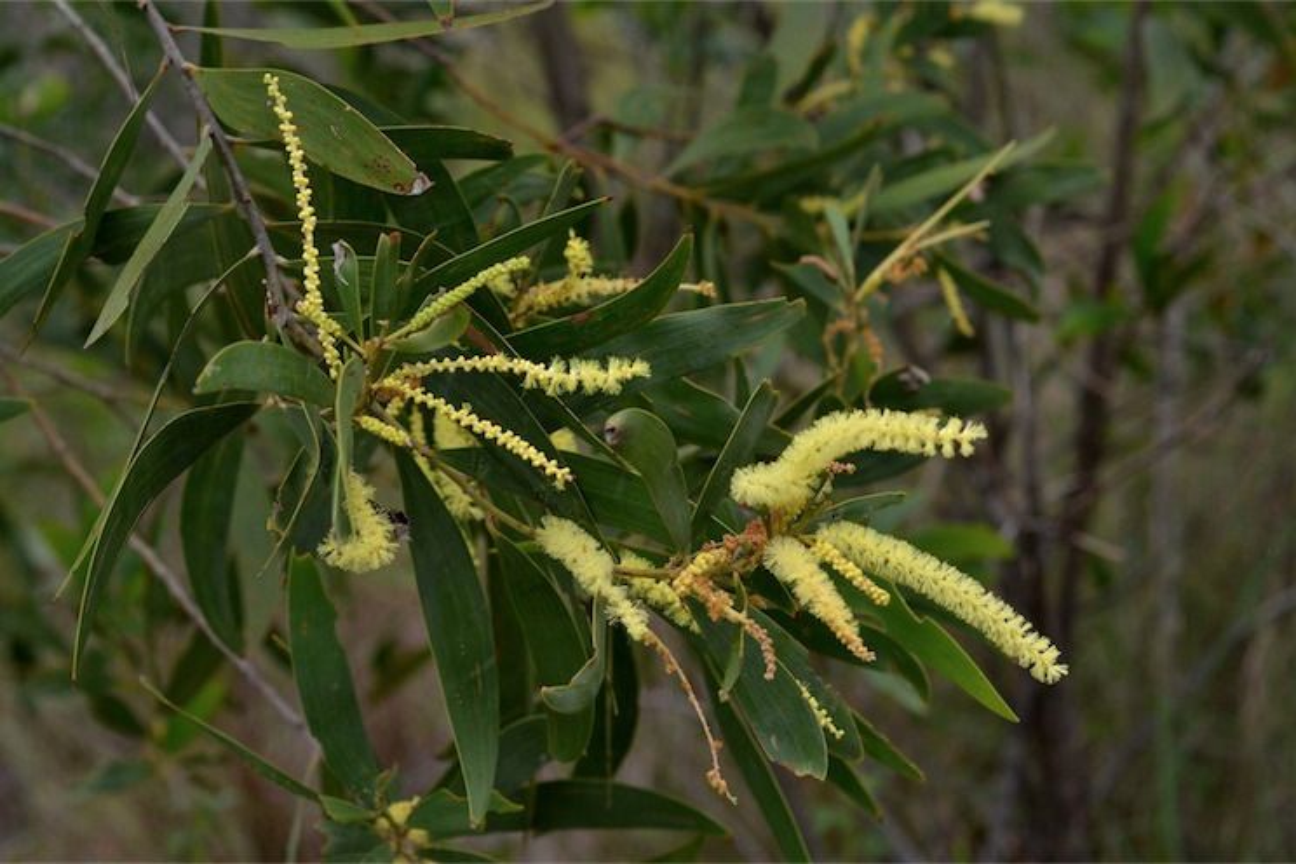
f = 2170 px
Based on the photo, the length of the elongated leaf at (457, 631) is estimated at 7.8 centimetres.
A gripper closing on the elongated leaf at (457, 631) needs an opening of about 1.3 centimetres.
Looking through the camera, the elongated leaf at (457, 631) is about 46.5 centimetres away.
